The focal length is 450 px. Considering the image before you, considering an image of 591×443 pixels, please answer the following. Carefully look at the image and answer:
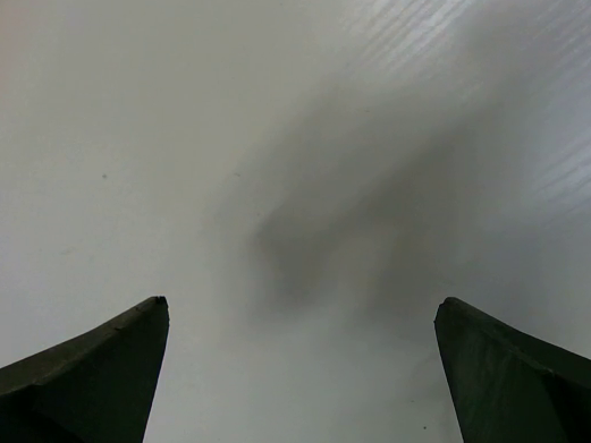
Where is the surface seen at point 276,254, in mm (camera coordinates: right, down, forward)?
(-9, 15, 205)

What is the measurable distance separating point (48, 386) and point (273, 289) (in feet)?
0.456

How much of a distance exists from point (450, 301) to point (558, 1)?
9.7cm

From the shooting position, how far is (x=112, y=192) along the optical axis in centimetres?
22.4

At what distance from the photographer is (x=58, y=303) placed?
0.901ft

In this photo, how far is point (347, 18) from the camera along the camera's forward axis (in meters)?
0.156

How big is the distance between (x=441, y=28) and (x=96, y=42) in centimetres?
14.1

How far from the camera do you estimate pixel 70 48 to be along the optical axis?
19.9cm

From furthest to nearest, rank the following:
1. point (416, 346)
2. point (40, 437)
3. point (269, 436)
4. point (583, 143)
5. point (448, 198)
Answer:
point (269, 436)
point (416, 346)
point (448, 198)
point (583, 143)
point (40, 437)

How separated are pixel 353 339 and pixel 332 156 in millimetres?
89

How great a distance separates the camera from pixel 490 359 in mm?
102

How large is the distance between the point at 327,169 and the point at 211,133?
0.052 meters

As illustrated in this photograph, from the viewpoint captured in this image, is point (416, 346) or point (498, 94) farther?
point (416, 346)

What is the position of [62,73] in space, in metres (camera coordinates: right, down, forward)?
(-0.105, -0.067, 0.206)

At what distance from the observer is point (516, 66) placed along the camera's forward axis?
144 millimetres

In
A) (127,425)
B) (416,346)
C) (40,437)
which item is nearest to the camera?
(40,437)

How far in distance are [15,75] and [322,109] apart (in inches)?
5.96

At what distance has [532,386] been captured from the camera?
0.273ft

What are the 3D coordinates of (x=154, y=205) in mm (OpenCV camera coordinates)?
(-68, -8, 218)

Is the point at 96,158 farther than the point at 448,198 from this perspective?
Yes

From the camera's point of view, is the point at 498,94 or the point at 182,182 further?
the point at 182,182

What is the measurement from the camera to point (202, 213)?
0.691 ft

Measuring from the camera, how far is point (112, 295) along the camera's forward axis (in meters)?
0.255
